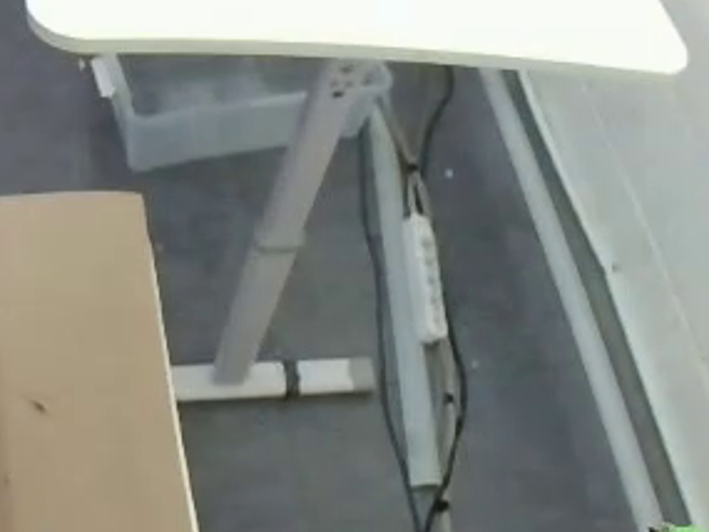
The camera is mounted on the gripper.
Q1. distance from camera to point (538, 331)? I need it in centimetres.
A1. ~170.9 cm

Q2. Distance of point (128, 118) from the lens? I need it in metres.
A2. ~1.550 m

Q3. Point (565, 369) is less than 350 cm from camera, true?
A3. yes

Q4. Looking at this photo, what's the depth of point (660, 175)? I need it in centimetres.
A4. ~157.8 cm

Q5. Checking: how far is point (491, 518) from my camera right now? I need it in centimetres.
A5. ~147.3 cm

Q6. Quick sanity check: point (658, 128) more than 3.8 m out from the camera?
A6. no

